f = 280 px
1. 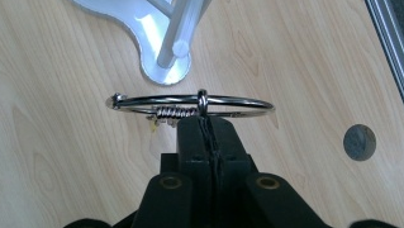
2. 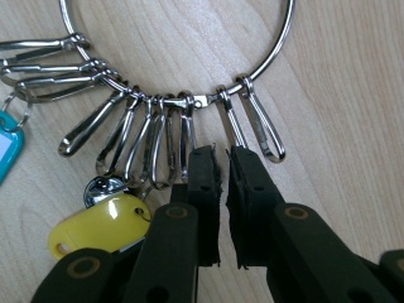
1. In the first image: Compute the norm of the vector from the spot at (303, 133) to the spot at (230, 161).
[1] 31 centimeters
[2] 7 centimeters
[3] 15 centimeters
[1] 31 centimeters
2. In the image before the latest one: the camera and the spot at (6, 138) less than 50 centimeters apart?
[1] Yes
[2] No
[1] Yes
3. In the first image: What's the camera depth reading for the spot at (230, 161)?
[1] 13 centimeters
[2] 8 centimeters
[2] 8 centimeters
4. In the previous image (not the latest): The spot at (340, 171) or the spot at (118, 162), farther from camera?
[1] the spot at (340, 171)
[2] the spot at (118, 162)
[1] the spot at (340, 171)
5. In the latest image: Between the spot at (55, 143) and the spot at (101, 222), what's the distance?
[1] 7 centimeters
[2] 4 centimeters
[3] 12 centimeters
[2] 4 centimeters
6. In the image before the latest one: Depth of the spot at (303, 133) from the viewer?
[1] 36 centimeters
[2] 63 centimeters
[1] 36 centimeters
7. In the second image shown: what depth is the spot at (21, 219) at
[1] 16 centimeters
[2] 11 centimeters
[2] 11 centimeters
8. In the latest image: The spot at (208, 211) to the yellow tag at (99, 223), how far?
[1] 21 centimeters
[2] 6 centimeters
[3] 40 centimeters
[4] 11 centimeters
[2] 6 centimeters
